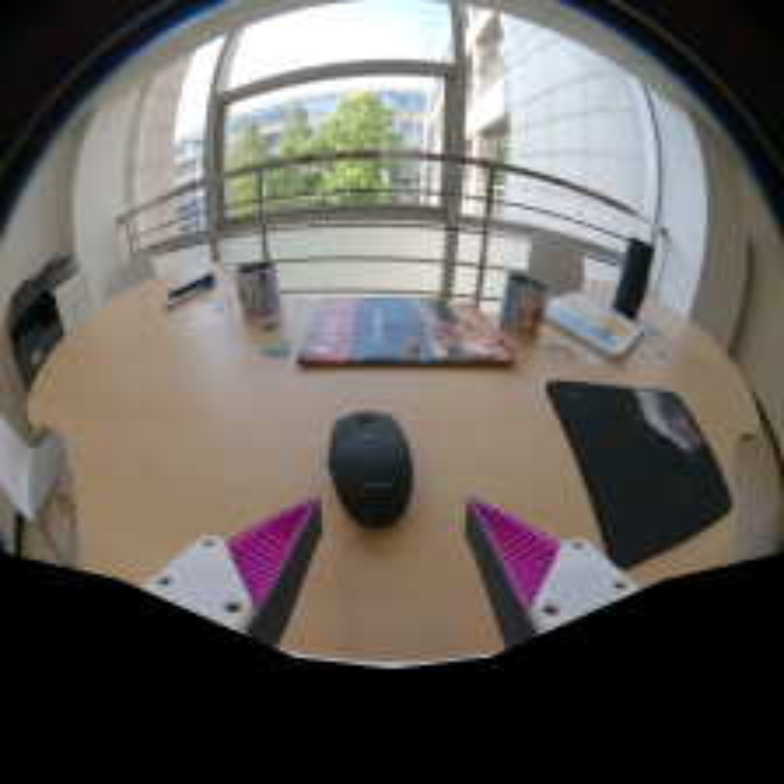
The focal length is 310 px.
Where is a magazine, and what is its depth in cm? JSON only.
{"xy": [348, 330], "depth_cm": 42.8}
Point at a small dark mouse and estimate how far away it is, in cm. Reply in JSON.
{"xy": [372, 470], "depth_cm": 21.0}
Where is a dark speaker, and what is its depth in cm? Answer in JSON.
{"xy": [635, 274], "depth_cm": 51.8}
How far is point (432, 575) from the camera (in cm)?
18.0
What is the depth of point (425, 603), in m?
0.164
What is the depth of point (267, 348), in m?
0.398
